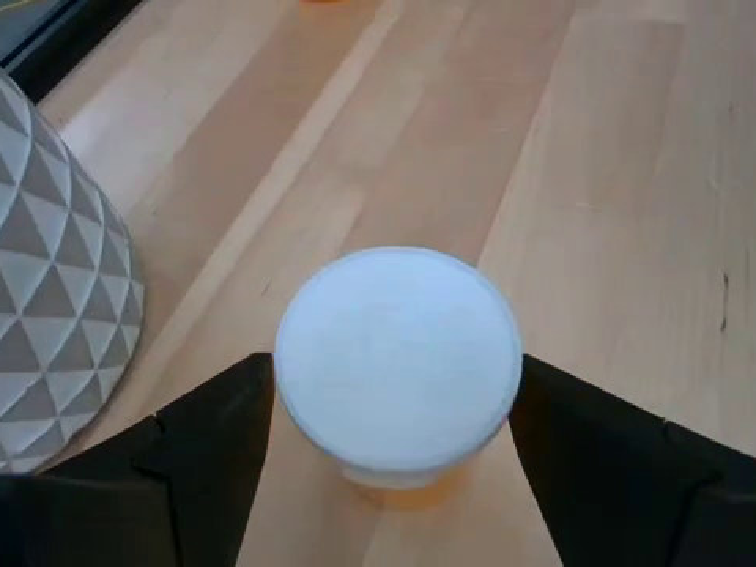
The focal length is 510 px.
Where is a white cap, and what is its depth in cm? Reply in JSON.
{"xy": [399, 352], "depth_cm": 9.6}
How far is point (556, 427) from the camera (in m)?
0.08
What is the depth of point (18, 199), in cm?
12.4
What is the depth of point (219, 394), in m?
0.08
